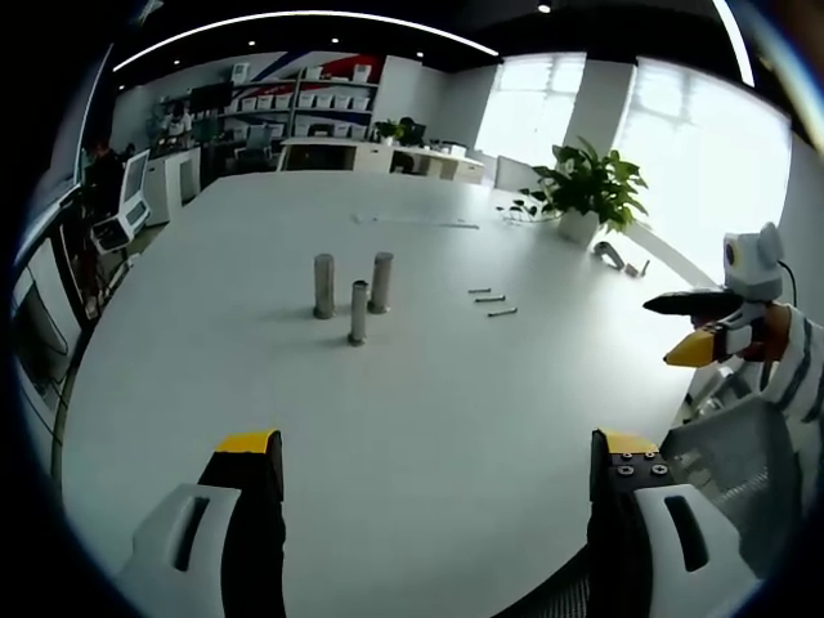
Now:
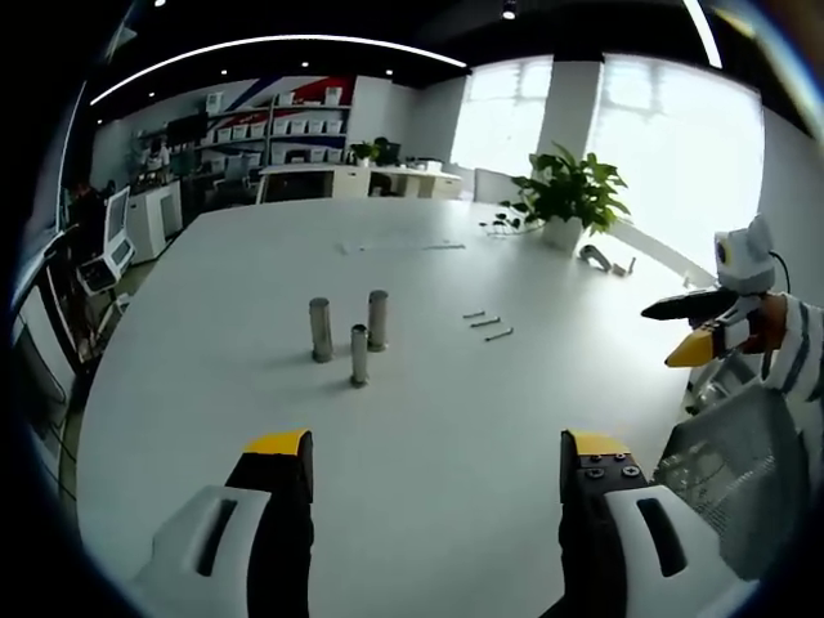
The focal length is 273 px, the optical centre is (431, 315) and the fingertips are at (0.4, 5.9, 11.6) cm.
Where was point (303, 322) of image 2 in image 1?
[307, 281]
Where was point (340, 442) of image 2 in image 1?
[333, 400]
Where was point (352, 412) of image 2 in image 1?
[347, 370]
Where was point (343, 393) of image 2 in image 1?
[339, 350]
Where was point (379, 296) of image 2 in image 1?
[384, 258]
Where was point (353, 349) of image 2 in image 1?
[353, 307]
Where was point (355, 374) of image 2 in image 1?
[353, 332]
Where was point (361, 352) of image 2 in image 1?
[360, 310]
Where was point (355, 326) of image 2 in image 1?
[357, 282]
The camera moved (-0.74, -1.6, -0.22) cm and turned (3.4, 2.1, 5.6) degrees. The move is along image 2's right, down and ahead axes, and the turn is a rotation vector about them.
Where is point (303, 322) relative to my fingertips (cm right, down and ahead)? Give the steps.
In image 1: (307, 281)
Lens distortion: too large to triangulate
Estimated depth ≈ 30.5 cm
Right of the camera ≈ -15.6 cm
Down from the camera ≈ 0.9 cm
From the fingertips = (right, down, depth) - fingertips = (-15.6, 0.9, 30.5) - (0.4, 5.9, 11.6) = (-16.0, -5.0, 18.9) cm
Would closing now pinch that exact spot? no
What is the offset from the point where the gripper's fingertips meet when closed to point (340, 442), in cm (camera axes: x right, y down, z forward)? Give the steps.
In image 1: (333, 400)
Lens distortion: too large to triangulate
Estimated depth ≈ 19.1 cm
Right of the camera ≈ -7.2 cm
Down from the camera ≈ 10.1 cm
From the fingertips = (right, down, depth) - fingertips = (-7.2, 10.1, 19.1) - (0.4, 5.9, 11.6) = (-7.6, 4.2, 7.5) cm
Would closing now pinch that exact spot? no
